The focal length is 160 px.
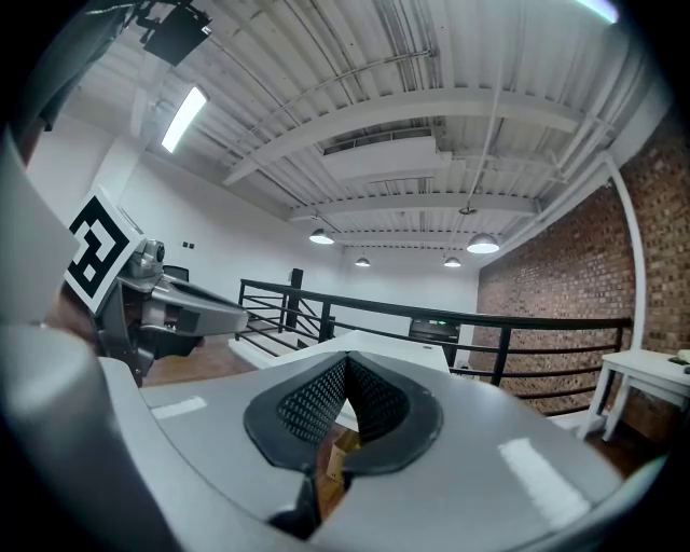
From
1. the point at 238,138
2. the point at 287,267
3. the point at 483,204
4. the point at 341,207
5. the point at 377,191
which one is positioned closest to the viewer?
the point at 238,138

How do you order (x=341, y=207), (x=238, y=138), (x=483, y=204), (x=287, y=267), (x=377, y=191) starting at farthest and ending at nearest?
(x=287, y=267)
(x=341, y=207)
(x=377, y=191)
(x=483, y=204)
(x=238, y=138)

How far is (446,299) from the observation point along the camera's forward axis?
5.484m

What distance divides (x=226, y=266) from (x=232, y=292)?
60.4 cm

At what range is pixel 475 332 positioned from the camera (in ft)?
15.878

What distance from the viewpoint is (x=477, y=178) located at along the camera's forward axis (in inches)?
64.57

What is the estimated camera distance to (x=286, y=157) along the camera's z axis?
2445 millimetres

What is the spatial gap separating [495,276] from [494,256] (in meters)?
0.625

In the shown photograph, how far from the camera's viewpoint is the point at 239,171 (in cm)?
234.3

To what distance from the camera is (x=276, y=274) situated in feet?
14.327

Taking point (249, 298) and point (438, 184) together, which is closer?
point (249, 298)

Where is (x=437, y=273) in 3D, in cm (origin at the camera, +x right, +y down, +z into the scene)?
(347.5, 4.0, 574.3)

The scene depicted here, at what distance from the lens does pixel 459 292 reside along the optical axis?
5324 millimetres

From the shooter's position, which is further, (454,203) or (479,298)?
(479,298)

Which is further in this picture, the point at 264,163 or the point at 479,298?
the point at 479,298

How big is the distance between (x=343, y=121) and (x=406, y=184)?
1814 millimetres

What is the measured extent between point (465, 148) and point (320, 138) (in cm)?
183.8

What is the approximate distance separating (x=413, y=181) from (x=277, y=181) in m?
2.835

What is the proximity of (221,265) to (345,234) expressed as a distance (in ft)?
13.727

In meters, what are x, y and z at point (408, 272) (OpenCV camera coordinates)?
(2.449, -0.002, 6.204)

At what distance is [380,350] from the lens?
0.780 meters

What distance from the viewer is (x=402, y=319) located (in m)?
6.090

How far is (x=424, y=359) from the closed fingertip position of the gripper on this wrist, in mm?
786

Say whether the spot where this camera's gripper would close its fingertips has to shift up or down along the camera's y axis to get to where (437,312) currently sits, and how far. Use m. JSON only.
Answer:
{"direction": "down", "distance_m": 0.224}

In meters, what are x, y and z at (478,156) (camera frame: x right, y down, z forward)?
(1.603, -1.405, 1.397)

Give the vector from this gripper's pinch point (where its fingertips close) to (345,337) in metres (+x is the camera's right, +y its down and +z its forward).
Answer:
(0.003, 0.345, 0.835)

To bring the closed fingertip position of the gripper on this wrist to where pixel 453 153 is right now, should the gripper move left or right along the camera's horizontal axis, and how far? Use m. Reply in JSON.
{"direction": "right", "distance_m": 1.351}
